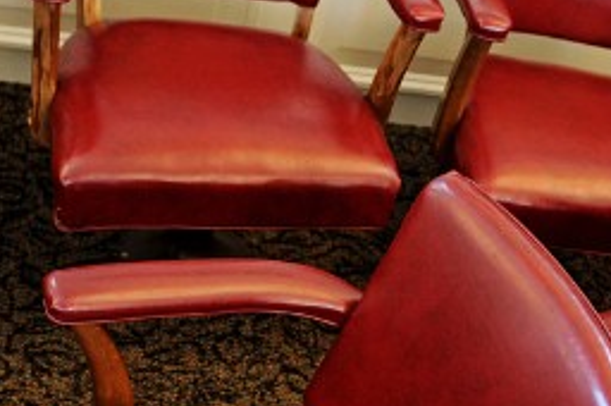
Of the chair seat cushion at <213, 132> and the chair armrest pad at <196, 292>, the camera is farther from the chair seat cushion.
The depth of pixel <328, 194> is 215 cm.
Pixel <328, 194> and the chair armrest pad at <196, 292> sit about 52 cm from each other.
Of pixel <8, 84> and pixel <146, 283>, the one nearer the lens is pixel <146, 283>.
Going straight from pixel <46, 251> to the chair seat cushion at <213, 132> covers 53 cm.
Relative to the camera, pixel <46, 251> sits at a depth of 250 cm.
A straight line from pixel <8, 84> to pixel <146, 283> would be 134 cm long.
